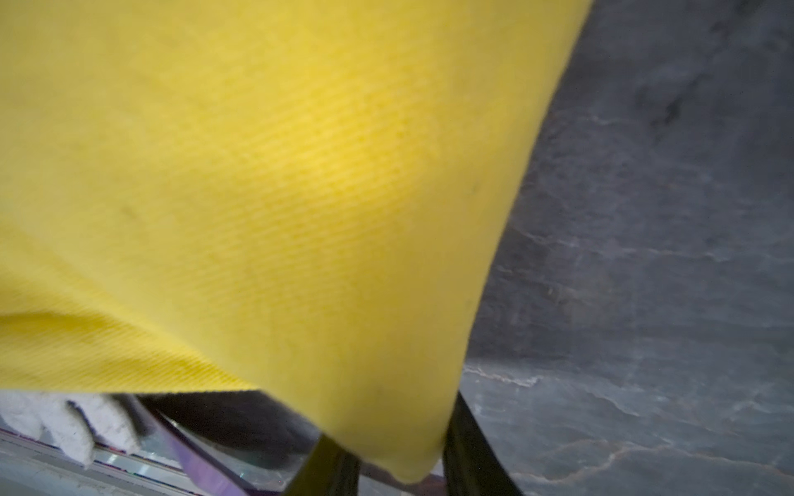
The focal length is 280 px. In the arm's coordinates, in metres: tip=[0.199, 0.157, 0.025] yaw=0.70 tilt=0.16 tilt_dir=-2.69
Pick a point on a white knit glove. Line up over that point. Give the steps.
White knit glove: at (78, 417)
Spot straight below the gripper: (398, 401)
Gap right in the image: about -0.186 m
Gap up in the image: about -0.064 m
Image right, in the arm's axes = (cos(yaw), sin(yaw)) = (cos(0.70), sin(0.70)) = (0.765, 0.644)
Image up, in the arm's axes = (-sin(yaw), cos(yaw)) = (-0.644, 0.765)
Move = gap right * image right + gap up * image up = -0.186 * (0.765, 0.644) + (-0.064) * (-0.644, 0.765) = (-0.101, -0.169) m
Target = tip + move = (0.199, 0.157) + (-0.101, -0.169) = (0.098, -0.012) m
Length of the move = sqrt((-0.101)^2 + (-0.169)^2) = 0.197 m
Lined up before the move (within 0.02 m)? 0.197 >= 0.02, so no
